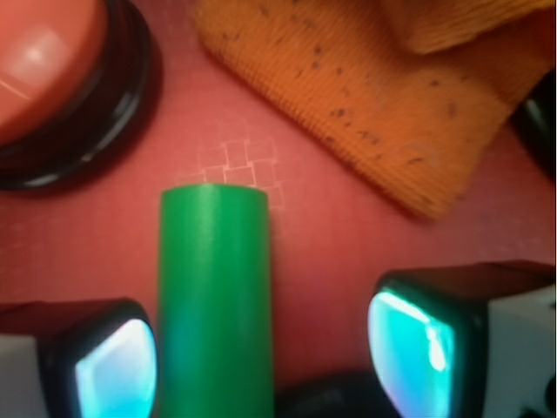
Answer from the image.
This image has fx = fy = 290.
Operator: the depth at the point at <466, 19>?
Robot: The estimated depth of the point at <466, 19> from the camera is 8cm.
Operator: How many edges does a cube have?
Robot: A cube has twelve edges.
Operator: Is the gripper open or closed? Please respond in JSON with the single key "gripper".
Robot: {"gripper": "open"}
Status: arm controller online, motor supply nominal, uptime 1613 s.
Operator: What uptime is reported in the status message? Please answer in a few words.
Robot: 1613 s
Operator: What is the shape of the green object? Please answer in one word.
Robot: Cylinder
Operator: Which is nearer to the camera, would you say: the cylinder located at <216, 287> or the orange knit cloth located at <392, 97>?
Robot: From the camera's viewpoint, the closer of the cylinder located at <216, 287> and the orange knit cloth located at <392, 97> is the cylinder.
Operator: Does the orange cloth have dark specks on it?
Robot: Yes, the orange cloth has several dark specks on it.
